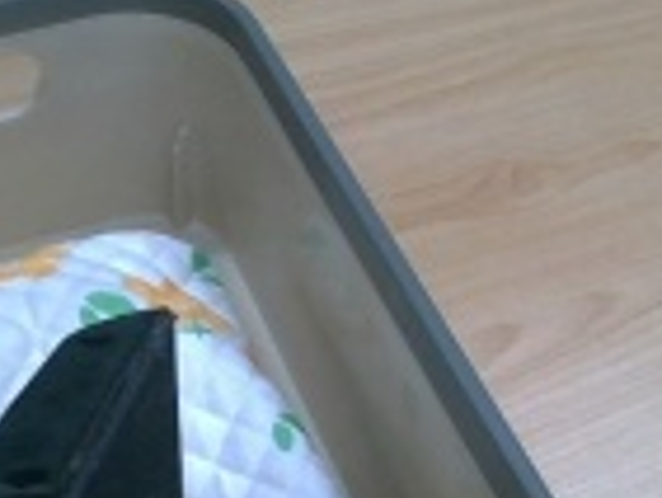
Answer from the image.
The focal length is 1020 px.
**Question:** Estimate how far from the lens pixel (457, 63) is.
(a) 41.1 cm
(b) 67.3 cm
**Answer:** (a)

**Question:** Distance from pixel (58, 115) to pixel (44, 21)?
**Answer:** 2.9 cm

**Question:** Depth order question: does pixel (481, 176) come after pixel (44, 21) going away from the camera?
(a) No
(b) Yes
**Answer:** (b)

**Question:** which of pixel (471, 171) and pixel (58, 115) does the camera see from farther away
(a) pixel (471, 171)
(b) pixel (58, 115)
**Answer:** (a)

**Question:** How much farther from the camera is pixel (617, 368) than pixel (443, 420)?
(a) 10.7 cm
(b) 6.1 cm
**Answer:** (a)

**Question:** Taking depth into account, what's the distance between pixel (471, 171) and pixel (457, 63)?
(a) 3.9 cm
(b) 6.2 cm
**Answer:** (b)

